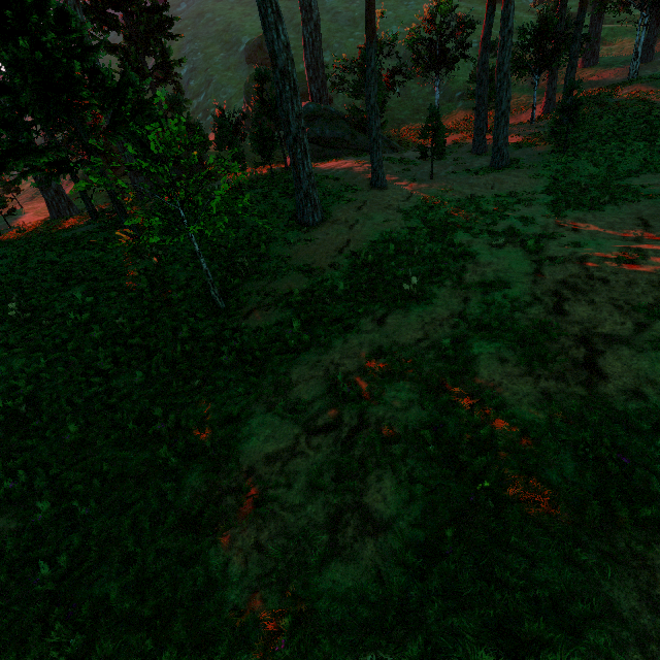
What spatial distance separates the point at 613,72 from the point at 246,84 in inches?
1353

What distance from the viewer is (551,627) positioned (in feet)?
11.2

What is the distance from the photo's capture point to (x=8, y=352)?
1005 cm

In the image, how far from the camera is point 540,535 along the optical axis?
409 centimetres

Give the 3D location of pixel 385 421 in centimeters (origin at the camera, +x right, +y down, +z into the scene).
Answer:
(103, 170, 614)

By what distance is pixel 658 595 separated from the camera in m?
3.44

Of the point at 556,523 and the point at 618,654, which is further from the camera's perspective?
the point at 556,523

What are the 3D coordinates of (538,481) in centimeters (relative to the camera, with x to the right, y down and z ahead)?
(291, 211, 460)

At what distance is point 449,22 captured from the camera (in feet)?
93.1

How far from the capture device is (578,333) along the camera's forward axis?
698 centimetres

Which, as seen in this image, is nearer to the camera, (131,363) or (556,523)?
(556,523)

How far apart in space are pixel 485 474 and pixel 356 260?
8.59 metres

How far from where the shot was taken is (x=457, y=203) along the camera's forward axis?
645 inches

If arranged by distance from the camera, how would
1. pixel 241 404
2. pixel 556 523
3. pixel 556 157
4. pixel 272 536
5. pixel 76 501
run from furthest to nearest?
pixel 556 157 > pixel 241 404 > pixel 76 501 > pixel 272 536 > pixel 556 523

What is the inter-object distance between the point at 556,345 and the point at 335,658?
21.3ft

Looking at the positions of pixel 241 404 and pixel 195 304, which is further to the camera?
pixel 195 304

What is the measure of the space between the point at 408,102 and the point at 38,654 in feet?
150

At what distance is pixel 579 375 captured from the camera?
237 inches

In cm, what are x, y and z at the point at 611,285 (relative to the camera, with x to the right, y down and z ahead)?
(694, -111, 815)

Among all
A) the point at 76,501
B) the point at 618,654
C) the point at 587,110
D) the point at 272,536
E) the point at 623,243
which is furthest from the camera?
the point at 587,110

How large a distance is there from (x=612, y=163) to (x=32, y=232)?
3367 cm

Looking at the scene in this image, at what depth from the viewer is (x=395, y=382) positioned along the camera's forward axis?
23.0 ft

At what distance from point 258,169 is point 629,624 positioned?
32849 millimetres
